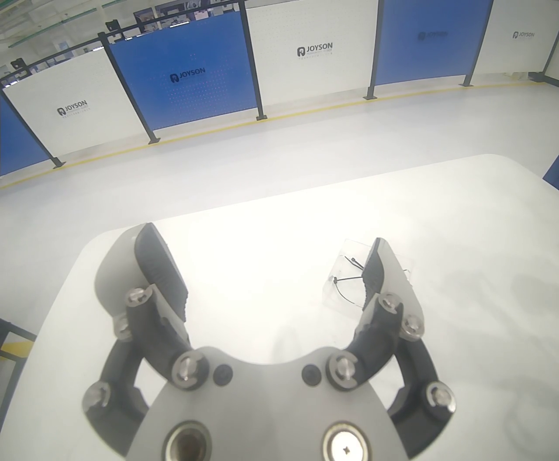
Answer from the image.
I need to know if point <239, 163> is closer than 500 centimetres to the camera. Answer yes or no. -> Yes
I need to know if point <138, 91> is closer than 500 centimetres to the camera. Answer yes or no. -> Yes
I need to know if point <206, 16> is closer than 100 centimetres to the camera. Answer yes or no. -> No
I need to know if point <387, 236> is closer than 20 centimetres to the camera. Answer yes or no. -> No
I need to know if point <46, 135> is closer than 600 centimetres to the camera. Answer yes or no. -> Yes
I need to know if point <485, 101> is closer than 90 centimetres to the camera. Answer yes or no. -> No
